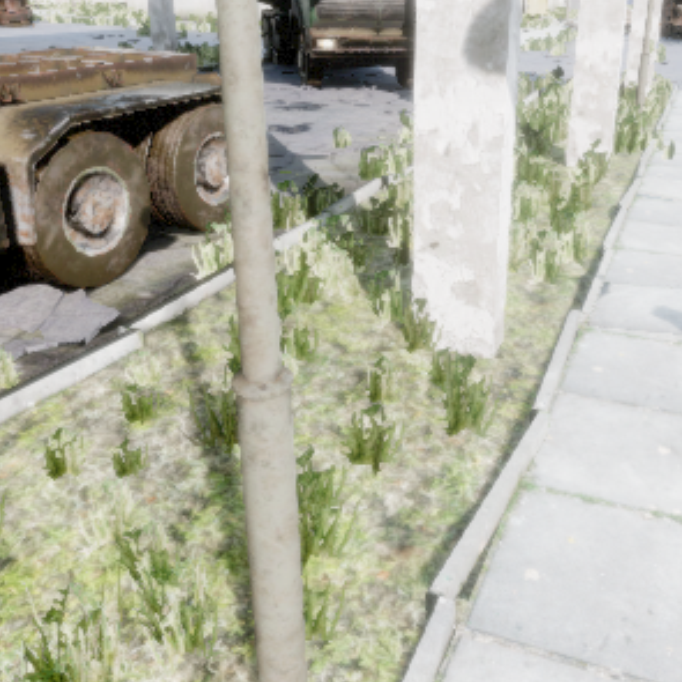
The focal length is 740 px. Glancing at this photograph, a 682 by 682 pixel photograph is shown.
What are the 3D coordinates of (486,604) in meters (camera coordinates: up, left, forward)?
(-1.10, -0.64, 3.23)

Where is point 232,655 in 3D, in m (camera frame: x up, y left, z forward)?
(-1.19, 0.38, 3.14)

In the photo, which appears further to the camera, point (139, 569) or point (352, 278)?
point (352, 278)

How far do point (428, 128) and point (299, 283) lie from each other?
187cm

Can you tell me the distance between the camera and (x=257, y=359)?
2.26 m

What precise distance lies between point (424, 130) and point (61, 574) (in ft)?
10.1

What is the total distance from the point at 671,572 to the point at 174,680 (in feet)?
6.91

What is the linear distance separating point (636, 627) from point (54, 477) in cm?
294

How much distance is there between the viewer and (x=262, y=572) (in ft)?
8.51

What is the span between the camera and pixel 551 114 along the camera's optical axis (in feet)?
40.3

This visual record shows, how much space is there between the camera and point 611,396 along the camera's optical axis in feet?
15.1

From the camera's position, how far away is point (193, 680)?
306 centimetres

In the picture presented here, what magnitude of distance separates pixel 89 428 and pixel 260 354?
2.68 meters

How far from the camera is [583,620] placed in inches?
122

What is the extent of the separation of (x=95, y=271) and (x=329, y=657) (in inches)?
168

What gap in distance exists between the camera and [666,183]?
8.98 m

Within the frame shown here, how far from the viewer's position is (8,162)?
5.60 meters

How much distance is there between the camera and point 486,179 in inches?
180

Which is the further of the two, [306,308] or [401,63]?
[401,63]

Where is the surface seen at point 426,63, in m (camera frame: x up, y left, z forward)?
(1.75, -0.54, 4.44)

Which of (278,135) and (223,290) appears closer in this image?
(223,290)

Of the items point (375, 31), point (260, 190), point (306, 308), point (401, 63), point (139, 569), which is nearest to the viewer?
point (260, 190)

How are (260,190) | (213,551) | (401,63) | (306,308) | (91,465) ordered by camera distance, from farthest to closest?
1. (401,63)
2. (306,308)
3. (91,465)
4. (213,551)
5. (260,190)
